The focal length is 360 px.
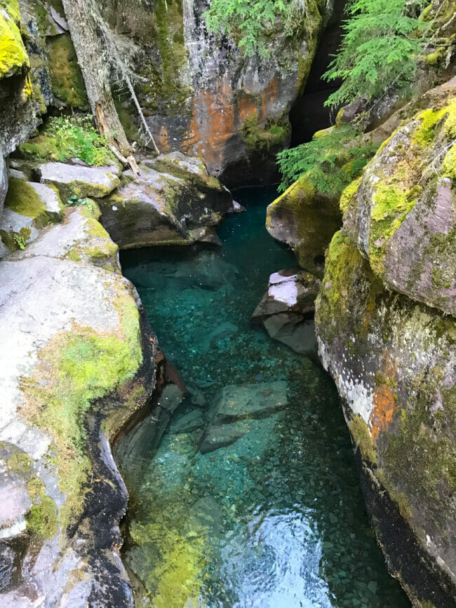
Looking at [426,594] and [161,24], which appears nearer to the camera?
[426,594]

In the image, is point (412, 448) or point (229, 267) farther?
point (229, 267)

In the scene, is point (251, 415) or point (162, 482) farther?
point (251, 415)

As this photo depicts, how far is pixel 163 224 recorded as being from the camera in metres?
11.7

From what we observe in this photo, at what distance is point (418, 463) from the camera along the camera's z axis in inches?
146

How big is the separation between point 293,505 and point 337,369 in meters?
2.06

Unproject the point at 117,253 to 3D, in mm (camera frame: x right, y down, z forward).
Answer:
(-2345, -1072, 7676)

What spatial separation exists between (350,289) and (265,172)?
44.2 ft

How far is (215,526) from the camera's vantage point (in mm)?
4758

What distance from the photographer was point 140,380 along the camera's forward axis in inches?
228

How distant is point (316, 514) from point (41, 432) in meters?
3.70

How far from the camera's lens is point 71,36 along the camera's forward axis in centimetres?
1172

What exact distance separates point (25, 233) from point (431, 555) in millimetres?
8349

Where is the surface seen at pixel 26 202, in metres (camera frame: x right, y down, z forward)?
(-4.57, -2.31, 8.20)

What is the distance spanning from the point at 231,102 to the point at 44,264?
1134 centimetres

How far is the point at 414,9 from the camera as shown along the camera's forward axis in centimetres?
603

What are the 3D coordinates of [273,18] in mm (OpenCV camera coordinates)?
(880, -5554, 7035)

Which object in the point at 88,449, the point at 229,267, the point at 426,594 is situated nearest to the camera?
the point at 426,594

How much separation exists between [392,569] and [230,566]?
1880 mm

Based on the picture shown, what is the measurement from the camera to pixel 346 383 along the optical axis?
17.6ft

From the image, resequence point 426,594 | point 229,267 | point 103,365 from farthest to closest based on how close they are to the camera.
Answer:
point 229,267 > point 103,365 > point 426,594

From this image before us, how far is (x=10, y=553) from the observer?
345cm

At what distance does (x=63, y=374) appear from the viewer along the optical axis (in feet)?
16.9
